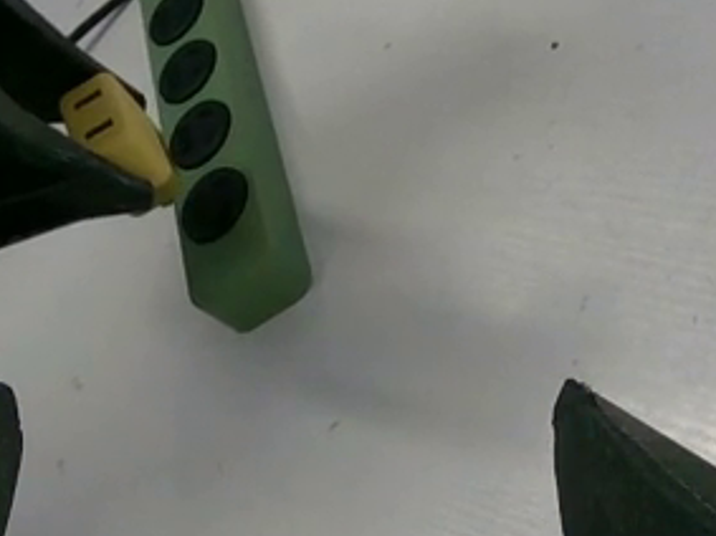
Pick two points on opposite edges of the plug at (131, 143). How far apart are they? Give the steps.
Physical span ≈ 5.6 cm
Edges: (73, 85), (173, 186)
Span in pixels = √((173 − 73)² + (186 − 85)²) = 142 px
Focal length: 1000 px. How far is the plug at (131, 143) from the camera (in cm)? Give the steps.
Distance from the camera = focal length × physical span ÷ span in pixels = 1000 × 5.6 ÷ 142 = 39.4 cm
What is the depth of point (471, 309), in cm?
37.3
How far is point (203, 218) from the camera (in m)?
0.44
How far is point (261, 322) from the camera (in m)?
0.43
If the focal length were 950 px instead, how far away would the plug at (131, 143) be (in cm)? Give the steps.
Distance from the camera = focal length × physical span ÷ span in pixels = 950 × 5.6 ÷ 142 = 37.5 cm
